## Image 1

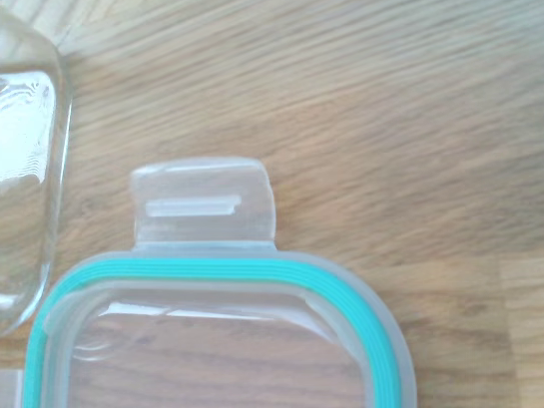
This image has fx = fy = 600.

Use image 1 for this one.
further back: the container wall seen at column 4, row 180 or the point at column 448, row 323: the container wall seen at column 4, row 180
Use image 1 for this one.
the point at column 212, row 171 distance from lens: 18.4 centimeters
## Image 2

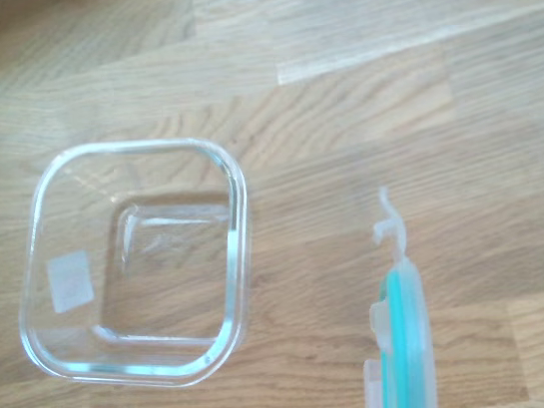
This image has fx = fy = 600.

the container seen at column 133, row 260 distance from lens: 38.1 centimeters
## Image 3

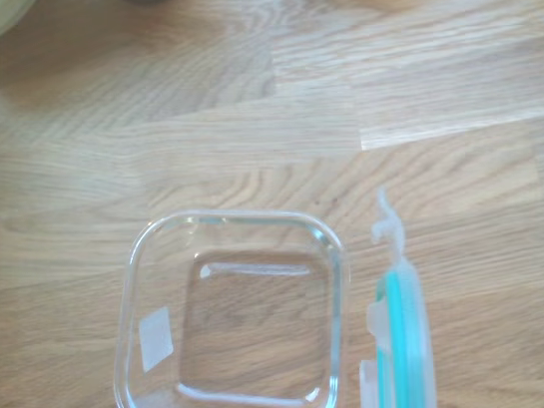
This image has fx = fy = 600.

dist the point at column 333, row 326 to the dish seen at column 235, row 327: 6.3 centimeters
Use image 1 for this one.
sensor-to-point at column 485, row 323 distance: 14.7 centimeters
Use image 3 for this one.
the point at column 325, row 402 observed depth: 35.8 centimeters
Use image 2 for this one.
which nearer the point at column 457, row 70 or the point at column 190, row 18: the point at column 457, row 70
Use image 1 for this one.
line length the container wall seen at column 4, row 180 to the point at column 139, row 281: 7.4 centimeters
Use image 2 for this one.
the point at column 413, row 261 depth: 32.8 centimeters
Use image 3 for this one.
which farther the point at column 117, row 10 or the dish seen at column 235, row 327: the point at column 117, row 10
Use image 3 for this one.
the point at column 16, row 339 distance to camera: 41.4 centimeters
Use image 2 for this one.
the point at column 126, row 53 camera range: 41.9 centimeters
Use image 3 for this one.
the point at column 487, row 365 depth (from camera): 34.2 centimeters
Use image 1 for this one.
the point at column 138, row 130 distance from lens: 20.3 centimeters
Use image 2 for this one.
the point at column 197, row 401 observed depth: 34.8 centimeters
